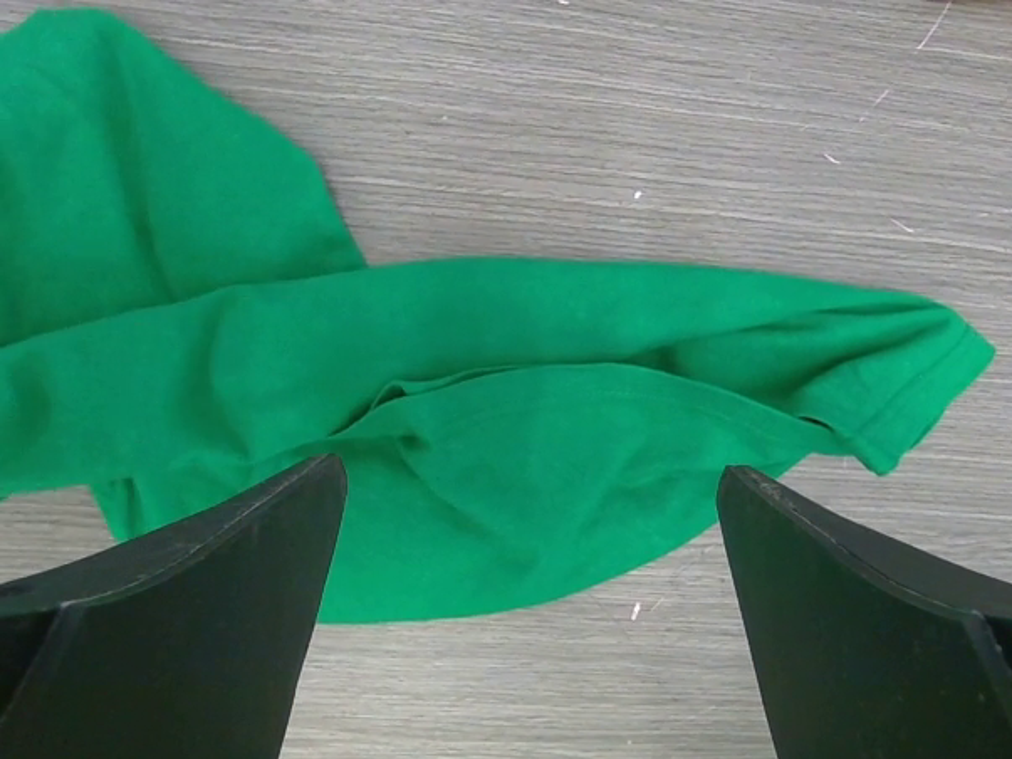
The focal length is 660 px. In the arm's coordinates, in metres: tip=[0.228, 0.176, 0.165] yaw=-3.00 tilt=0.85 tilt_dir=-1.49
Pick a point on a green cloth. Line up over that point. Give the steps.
Green cloth: at (534, 420)
Where the gripper would land: (511, 436)
Error right in the image ≈ 0.010 m
Error up in the image ≈ 0.007 m
Image right, in the arm's axes = (cos(yaw), sin(yaw)) = (cos(-3.00), sin(-3.00)) = (-0.990, -0.141)
Image up, in the arm's axes = (-sin(yaw), cos(yaw)) = (0.141, -0.990)
Move = error right · image right + error up · image up = 0.010 · (-0.990, -0.141) + 0.007 · (0.141, -0.990) = (-0.009, -0.008) m
Target = tip + move = (0.228, 0.176) + (-0.009, -0.008) = (0.219, 0.168) m
Distance to move = √((-0.009)² + (-0.008)²) = 0.012 m
Lined up already (within 0.02 m)? 0.012 < 0.02, so yes
